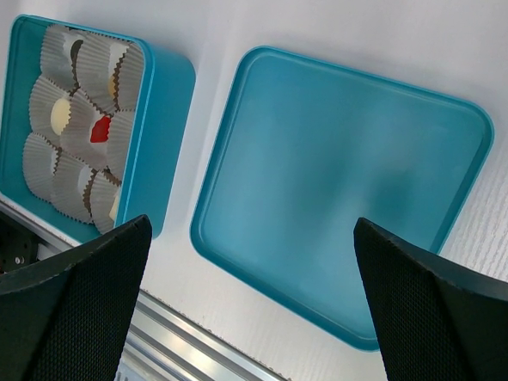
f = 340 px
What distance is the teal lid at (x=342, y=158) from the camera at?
24.7 centimetres

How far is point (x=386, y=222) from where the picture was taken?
23.8 centimetres

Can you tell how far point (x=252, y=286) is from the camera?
28.5 centimetres

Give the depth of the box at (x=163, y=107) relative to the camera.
27.3 centimetres

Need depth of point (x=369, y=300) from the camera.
13.0 centimetres

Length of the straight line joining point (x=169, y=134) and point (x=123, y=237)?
18.5 centimetres

